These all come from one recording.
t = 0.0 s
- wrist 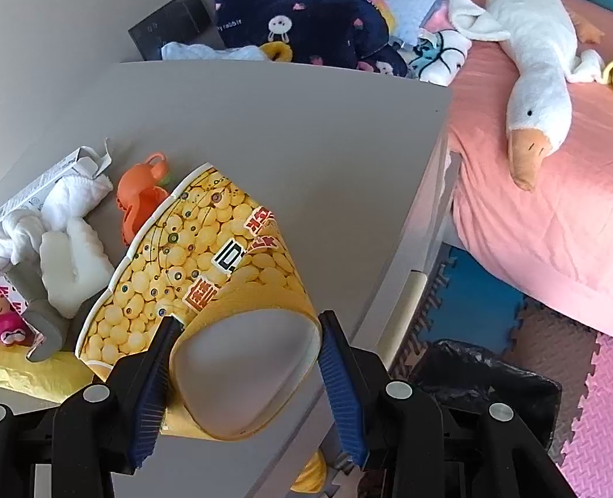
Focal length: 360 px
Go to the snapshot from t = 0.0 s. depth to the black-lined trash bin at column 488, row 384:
0.70 m
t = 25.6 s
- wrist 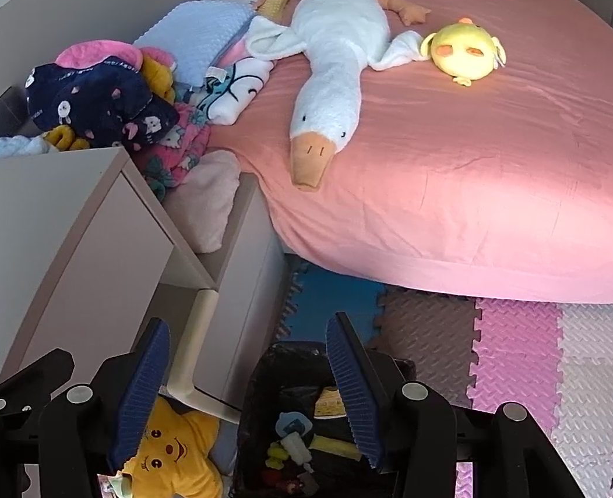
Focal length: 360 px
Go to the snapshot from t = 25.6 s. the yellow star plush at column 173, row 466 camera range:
0.72 m
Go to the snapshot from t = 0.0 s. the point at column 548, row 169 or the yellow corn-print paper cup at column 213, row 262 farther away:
the point at column 548, row 169
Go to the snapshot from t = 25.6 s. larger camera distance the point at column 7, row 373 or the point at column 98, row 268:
the point at column 98, row 268
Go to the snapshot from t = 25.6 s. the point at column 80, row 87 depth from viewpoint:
0.50 m
